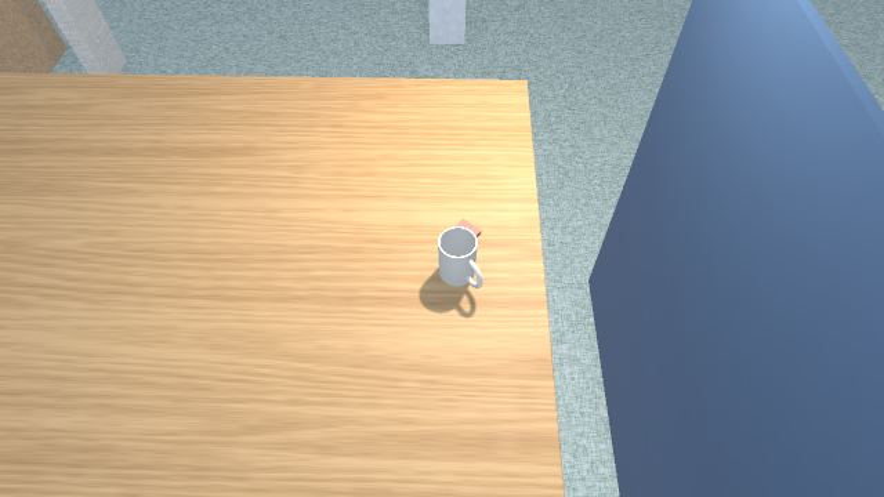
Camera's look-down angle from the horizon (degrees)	54 deg
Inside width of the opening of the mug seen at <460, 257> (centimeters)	6.5 centimeters
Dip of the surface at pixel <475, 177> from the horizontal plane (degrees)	0 deg
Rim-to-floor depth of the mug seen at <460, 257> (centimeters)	9.2 centimeters
